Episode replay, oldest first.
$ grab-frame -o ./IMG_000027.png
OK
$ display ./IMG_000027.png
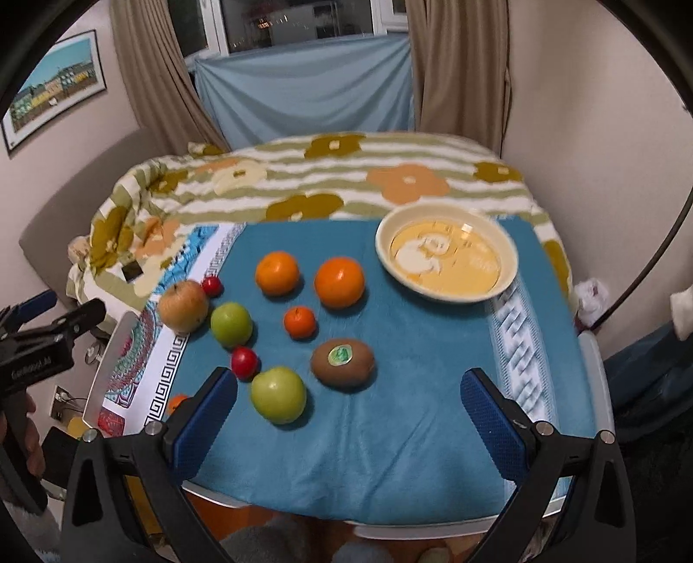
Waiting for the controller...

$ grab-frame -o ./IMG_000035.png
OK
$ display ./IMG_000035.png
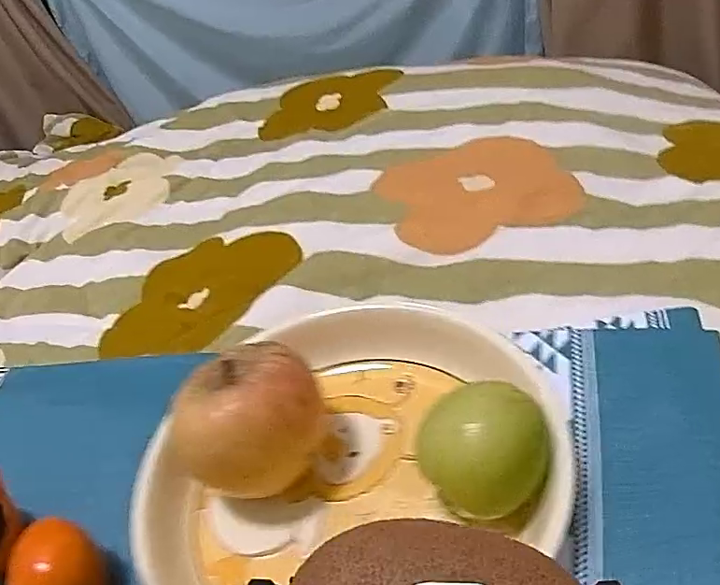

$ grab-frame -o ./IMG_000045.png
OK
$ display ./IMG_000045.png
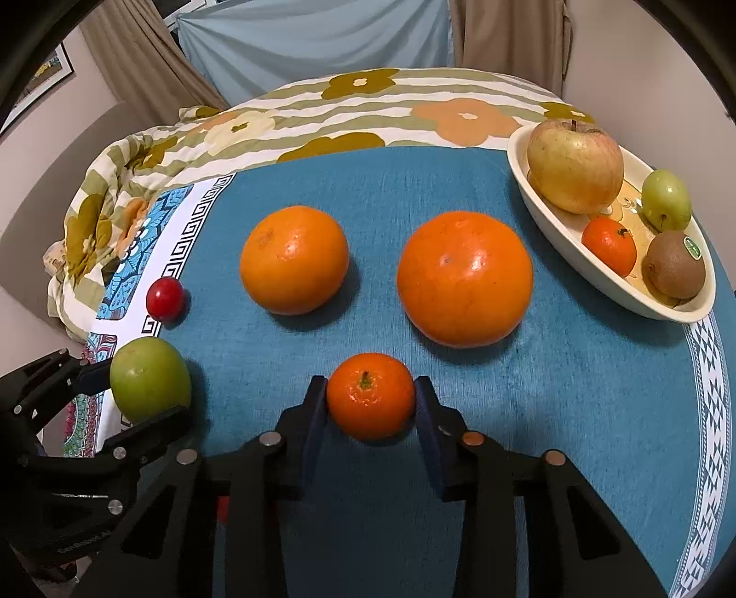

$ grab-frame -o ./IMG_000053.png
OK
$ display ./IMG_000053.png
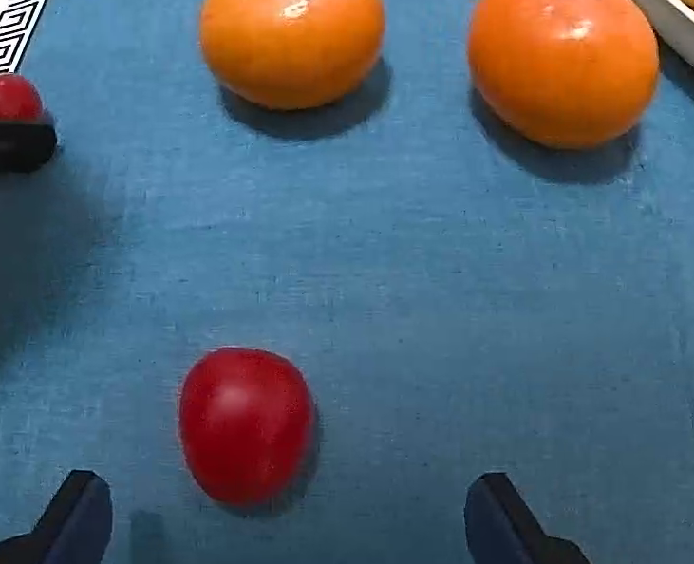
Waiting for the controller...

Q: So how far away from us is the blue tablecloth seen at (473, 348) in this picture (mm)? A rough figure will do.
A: Close to 150 mm.
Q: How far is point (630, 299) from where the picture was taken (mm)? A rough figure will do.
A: That's 156 mm.
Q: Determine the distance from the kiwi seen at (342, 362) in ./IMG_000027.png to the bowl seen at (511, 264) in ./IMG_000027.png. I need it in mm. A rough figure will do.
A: Close to 255 mm.
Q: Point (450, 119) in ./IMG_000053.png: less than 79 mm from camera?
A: No.
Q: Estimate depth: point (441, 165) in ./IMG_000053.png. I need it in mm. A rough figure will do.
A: 178 mm.
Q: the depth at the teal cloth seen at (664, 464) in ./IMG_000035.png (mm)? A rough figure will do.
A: Somewhere near 222 mm.
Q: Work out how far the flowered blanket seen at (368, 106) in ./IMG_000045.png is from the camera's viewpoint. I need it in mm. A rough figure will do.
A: 647 mm, roughly.
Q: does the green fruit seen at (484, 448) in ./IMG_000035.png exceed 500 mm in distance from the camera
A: No.
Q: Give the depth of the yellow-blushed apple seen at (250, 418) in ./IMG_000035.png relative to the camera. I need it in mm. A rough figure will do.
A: Depth: 227 mm.
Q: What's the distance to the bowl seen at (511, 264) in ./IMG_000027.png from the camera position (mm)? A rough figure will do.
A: Somewhere near 305 mm.
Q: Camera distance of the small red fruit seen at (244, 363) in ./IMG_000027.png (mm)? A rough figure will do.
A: Estimated at 264 mm.
